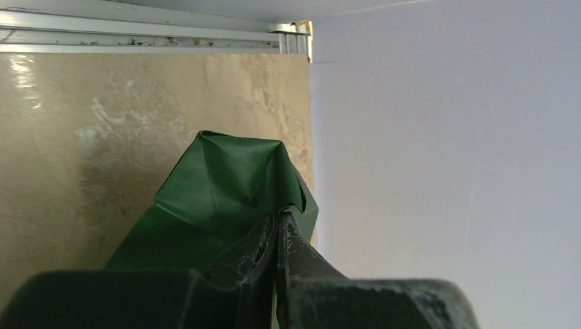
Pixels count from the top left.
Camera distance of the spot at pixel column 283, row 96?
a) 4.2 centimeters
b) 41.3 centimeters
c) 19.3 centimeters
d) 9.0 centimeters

b

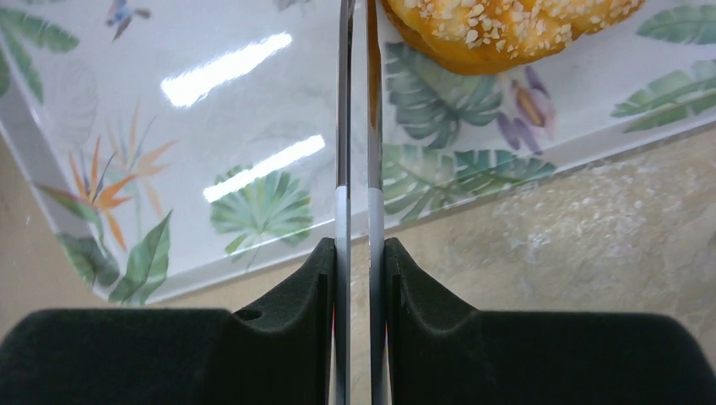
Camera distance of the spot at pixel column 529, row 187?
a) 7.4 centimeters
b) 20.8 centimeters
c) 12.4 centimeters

b

